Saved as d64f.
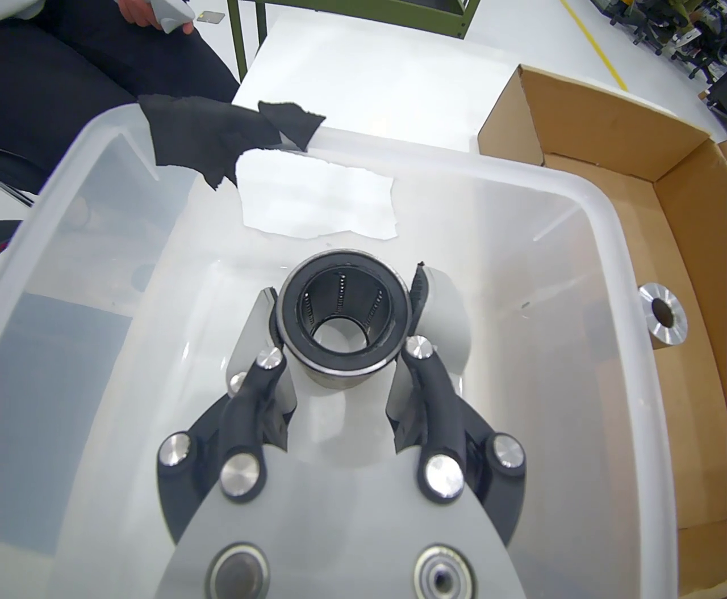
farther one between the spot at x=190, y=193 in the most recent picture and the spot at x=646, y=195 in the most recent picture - The spot at x=646, y=195 in the most recent picture
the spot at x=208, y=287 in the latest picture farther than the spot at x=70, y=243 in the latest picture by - 3.4 in
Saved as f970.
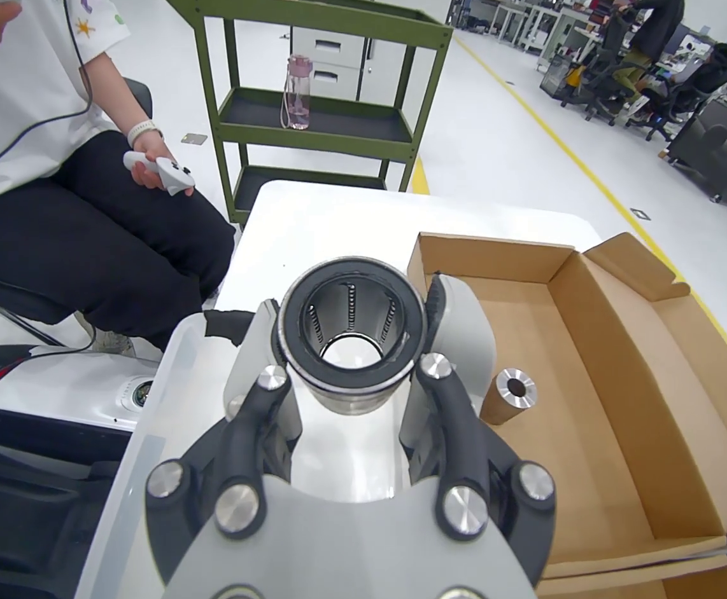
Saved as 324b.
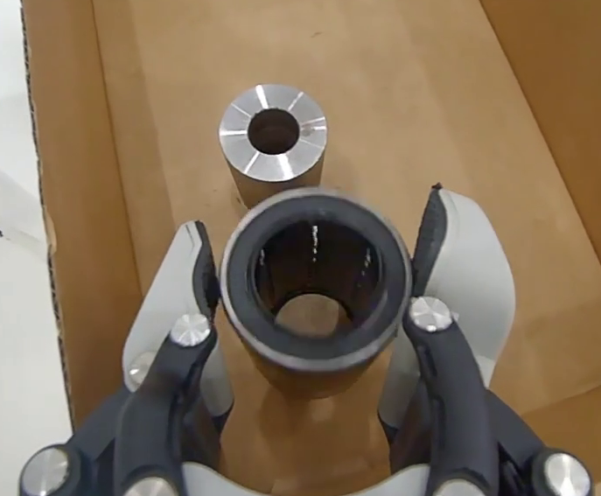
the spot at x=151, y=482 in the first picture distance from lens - 5.1 in
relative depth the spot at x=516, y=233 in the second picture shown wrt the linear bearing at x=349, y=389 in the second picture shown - 15.6 in
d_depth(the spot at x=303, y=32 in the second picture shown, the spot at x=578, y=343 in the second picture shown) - 42.8 in
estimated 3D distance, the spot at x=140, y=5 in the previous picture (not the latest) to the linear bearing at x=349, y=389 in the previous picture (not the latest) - 223.2 in
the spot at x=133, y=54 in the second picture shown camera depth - 95.2 in
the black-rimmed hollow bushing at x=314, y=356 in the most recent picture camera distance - 3.9 in
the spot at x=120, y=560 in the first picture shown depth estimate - 4.6 in
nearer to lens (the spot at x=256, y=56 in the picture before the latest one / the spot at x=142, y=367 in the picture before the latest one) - The spot at x=142, y=367 in the picture before the latest one
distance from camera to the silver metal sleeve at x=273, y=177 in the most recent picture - 5.5 in
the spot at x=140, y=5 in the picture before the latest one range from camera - 134.5 in
